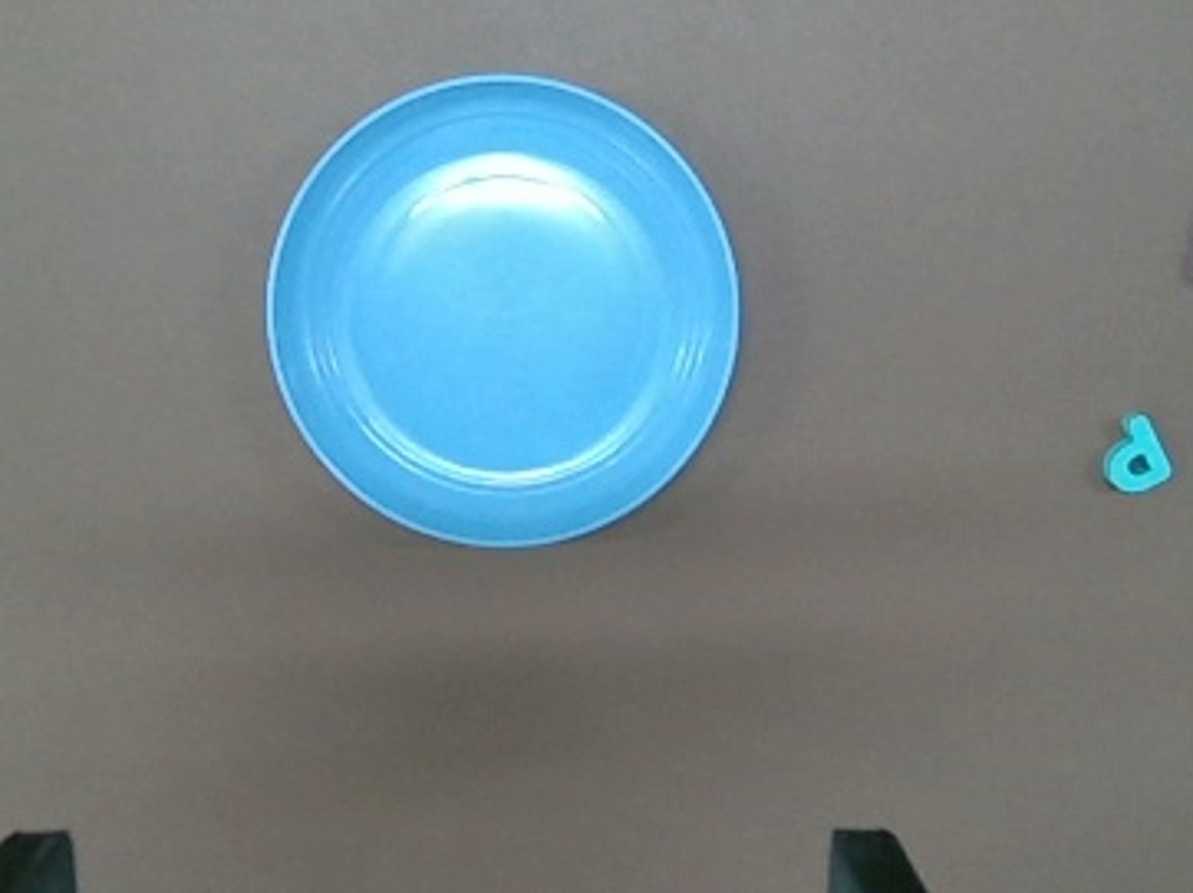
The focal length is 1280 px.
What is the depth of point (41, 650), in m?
0.571
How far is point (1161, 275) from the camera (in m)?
0.551
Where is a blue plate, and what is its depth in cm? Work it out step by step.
Location: (502, 304)
Endpoints: (268, 311), (736, 311)
Apparent size = 736 - 268 = 468 px
Real size ≈ 19.6 cm
Distance from the camera = focal length · real size / apparent size = 1280 · 19.6 / 468 = 53.6 cm
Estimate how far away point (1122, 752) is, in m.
0.572
